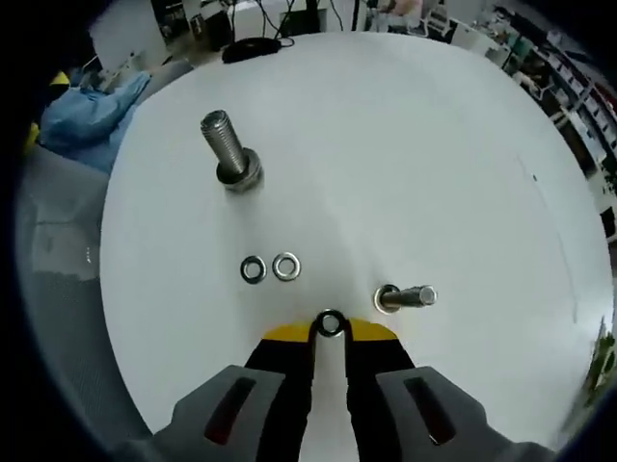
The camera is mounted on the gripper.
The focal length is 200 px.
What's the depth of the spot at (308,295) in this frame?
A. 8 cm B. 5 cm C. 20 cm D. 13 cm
D. 13 cm
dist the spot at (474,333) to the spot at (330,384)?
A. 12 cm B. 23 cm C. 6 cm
A. 12 cm
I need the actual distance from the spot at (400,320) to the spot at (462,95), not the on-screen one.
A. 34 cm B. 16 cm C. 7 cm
A. 34 cm
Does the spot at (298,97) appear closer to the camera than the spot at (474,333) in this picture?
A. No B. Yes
A. No
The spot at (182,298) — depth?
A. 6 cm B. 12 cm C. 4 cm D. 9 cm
B. 12 cm
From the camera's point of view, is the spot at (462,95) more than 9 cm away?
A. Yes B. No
A. Yes
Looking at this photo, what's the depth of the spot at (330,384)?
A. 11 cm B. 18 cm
A. 11 cm
